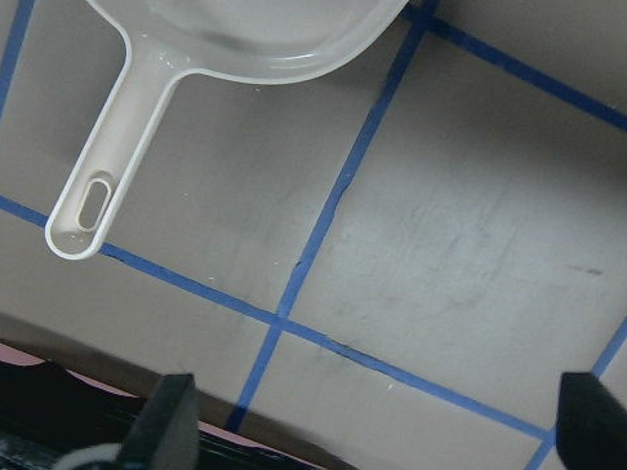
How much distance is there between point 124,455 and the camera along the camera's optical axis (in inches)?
4.28

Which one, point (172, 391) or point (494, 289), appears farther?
point (494, 289)

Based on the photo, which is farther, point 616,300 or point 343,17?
point 616,300

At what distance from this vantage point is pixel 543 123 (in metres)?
0.405

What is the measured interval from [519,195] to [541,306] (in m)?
0.088

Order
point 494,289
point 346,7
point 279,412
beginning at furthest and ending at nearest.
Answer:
point 279,412 → point 494,289 → point 346,7

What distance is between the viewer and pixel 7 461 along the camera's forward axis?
39.2 cm

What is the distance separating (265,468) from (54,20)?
13.76 inches

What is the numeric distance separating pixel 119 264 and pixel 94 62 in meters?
0.144

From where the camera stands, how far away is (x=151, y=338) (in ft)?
1.544

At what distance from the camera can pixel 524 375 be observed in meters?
0.462

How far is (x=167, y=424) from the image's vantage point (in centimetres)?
11.9

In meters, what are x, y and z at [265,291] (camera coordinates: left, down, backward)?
(0.036, 0.042, -0.453)

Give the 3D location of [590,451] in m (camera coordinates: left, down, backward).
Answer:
(-0.057, 0.045, -0.123)

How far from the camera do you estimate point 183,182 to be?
0.432 metres

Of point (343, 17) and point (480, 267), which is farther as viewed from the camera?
point (480, 267)

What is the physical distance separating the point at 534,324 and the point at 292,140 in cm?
22.7

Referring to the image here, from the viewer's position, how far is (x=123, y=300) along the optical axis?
0.462 meters

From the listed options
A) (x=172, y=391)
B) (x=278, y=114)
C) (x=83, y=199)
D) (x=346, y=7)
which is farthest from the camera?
(x=278, y=114)

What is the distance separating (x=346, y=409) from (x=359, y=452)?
0.136ft

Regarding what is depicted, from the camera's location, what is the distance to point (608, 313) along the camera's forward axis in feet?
1.453

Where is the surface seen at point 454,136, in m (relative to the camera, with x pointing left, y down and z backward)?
(-0.097, -0.068, -0.411)

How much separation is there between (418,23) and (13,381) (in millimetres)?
366
